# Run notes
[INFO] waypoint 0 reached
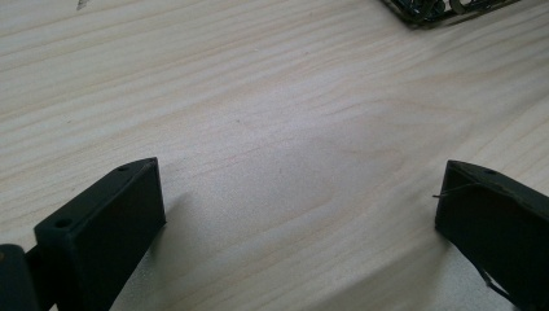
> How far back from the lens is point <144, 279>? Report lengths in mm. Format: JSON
{"estimate_mm": 91}
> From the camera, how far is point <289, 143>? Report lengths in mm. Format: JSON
{"estimate_mm": 113}
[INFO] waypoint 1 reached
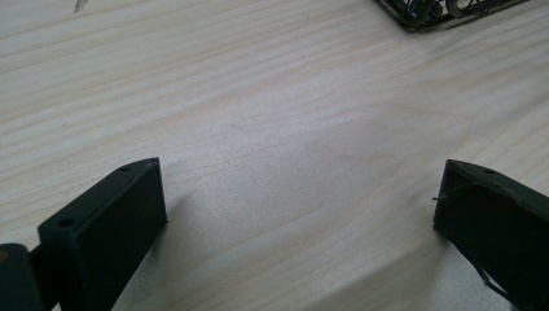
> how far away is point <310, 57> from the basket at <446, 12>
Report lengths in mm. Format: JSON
{"estimate_mm": 70}
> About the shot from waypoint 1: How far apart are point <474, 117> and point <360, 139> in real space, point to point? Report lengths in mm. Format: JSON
{"estimate_mm": 51}
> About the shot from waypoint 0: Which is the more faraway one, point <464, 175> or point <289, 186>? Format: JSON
{"estimate": "point <289, 186>"}
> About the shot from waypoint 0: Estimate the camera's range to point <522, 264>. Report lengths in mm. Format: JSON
{"estimate_mm": 61}
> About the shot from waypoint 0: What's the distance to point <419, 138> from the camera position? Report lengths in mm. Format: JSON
{"estimate_mm": 114}
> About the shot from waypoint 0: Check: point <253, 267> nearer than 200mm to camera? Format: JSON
{"estimate": true}
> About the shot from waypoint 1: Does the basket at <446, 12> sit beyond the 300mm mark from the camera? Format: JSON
{"estimate": false}
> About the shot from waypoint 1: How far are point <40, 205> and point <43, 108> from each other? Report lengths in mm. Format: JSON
{"estimate_mm": 46}
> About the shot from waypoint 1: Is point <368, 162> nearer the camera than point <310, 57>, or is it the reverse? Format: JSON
{"estimate": "point <368, 162>"}
